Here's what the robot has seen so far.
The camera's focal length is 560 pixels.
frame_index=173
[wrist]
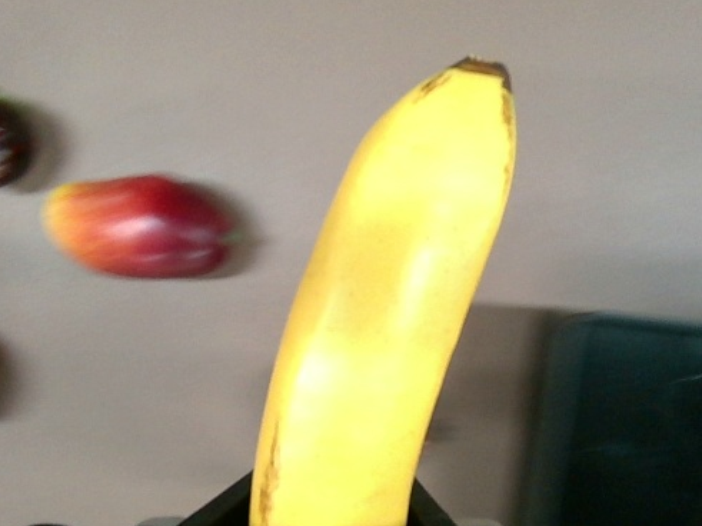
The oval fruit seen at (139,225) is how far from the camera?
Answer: 33.2 cm
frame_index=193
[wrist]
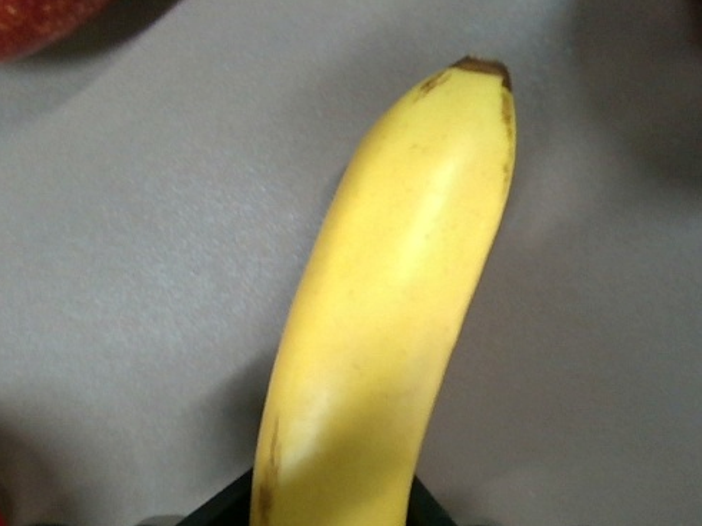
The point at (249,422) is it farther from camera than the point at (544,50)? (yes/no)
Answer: yes
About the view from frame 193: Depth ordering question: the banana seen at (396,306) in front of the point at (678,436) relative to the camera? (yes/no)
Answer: yes
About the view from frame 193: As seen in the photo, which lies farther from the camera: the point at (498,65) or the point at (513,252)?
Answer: the point at (513,252)
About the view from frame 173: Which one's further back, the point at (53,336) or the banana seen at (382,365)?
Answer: the point at (53,336)
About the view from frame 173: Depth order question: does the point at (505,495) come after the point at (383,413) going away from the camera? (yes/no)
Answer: yes
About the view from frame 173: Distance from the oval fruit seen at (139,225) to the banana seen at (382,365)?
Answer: 26.1 cm
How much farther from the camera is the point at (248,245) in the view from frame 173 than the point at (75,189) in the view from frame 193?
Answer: 22.3 cm
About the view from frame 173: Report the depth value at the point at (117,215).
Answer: 33.4 cm
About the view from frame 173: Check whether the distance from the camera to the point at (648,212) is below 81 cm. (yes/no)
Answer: yes
